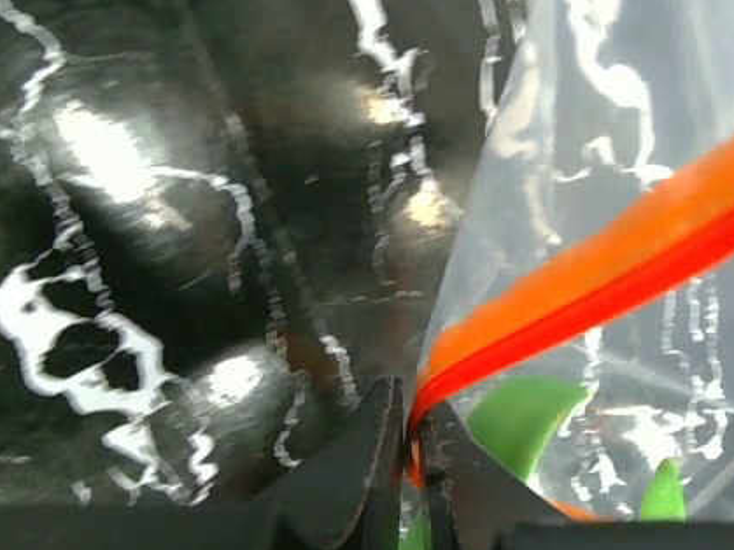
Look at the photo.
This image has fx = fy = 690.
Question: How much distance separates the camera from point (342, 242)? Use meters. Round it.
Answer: 0.18 metres, roughly.

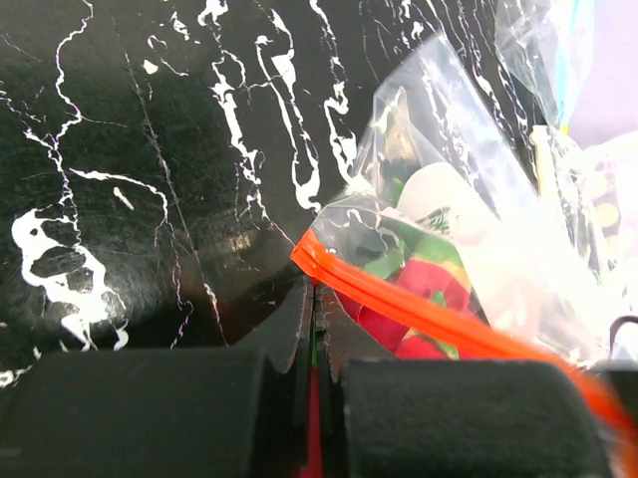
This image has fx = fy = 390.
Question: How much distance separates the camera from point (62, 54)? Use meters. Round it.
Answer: 0.16 metres, roughly.

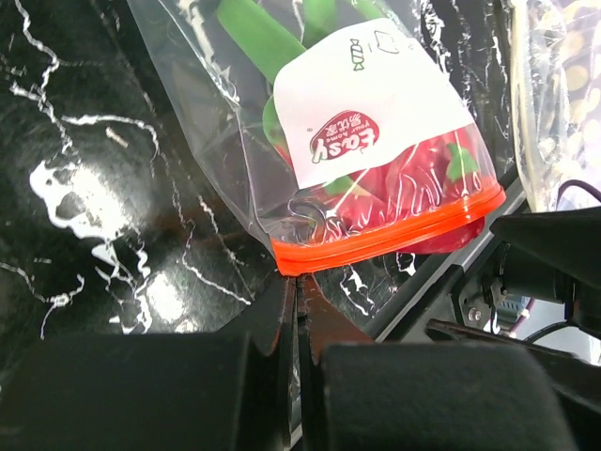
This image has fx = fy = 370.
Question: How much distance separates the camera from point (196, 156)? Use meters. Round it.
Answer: 0.19 metres, roughly.

